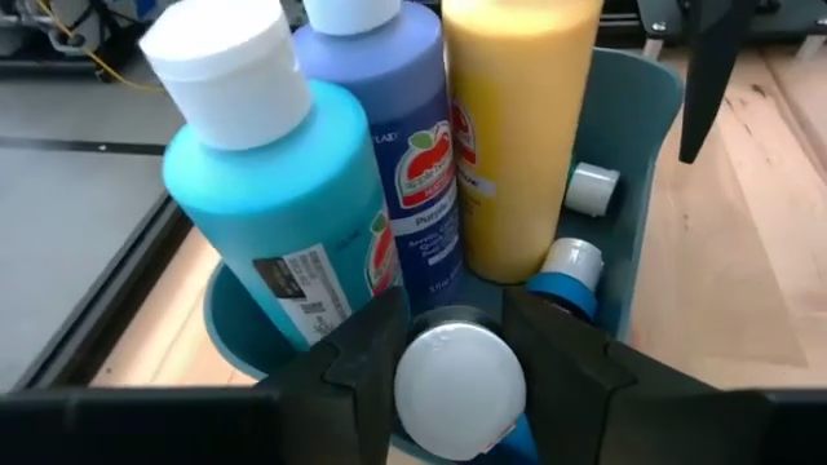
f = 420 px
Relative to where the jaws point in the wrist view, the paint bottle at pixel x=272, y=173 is 1.5 inches up.
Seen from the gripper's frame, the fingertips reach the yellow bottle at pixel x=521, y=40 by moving 0.8 inches to the right, 2.7 inches up and 1.4 inches forward.
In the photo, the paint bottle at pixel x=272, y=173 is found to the left of the gripper.
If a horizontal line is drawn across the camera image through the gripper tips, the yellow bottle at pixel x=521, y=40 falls above it.
